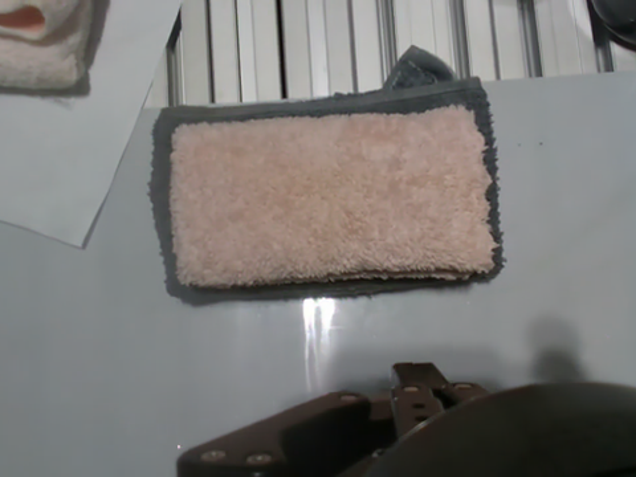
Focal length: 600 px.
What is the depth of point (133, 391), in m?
0.360
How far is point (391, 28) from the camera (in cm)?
38.9
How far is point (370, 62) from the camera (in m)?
0.386
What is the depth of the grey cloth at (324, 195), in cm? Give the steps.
Physical size ≈ 11.0 cm
Edge pixels: (316, 100), (334, 296)
Size in the image = √((334 - 316)² + (296 - 100)²) = 197 px
Depth = focal length · physical size / size in the image = 600 · 11.0 / 197 = 33.5 cm
